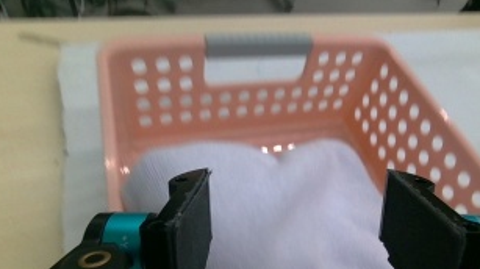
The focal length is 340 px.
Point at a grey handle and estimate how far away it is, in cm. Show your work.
Pixel: (258, 44)
Edge pixels: (205, 46), (311, 46)
Size in the image = 311 - 205 = 106 px
Actual size ~ 7.7 cm
Depth = focal length * actual size / size in the image = 340 * 7.7 / 106 = 24.7 cm
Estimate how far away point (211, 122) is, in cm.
27.0
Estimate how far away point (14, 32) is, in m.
0.34
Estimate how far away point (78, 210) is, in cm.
23.7
